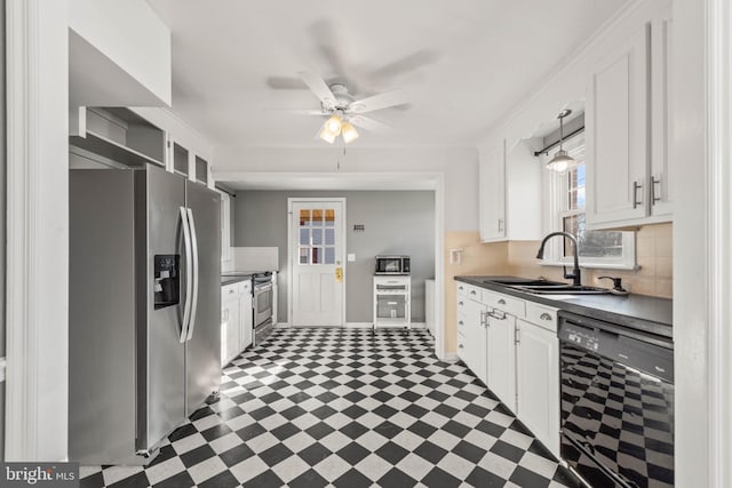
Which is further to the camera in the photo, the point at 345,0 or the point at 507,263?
the point at 507,263

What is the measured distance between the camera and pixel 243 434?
204cm

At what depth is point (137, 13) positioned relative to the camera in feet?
4.49

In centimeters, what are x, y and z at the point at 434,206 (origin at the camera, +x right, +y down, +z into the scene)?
(109, -60, 503)

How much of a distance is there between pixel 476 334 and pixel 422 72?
212 centimetres

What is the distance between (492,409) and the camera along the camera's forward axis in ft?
7.61

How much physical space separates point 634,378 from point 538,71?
185cm

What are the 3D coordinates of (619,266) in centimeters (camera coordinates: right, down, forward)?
(161, 15, 200)

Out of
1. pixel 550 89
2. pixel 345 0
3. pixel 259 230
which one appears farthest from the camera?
pixel 259 230

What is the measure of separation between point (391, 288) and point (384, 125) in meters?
2.82

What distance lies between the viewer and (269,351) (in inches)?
147

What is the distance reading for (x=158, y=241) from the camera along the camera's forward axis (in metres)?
1.80

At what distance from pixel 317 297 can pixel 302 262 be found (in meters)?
0.61

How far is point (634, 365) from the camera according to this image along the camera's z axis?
48.0 inches

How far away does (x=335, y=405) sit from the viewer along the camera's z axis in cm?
241

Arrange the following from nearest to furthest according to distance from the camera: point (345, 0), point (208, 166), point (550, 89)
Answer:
point (345, 0) → point (550, 89) → point (208, 166)

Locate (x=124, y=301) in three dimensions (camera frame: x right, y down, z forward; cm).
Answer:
(-131, 31, 170)

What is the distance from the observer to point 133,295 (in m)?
1.70

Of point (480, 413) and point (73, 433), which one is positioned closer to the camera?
point (73, 433)

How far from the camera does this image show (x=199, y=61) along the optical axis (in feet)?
6.32

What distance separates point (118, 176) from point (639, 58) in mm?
2670

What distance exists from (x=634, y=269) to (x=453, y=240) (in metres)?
1.69
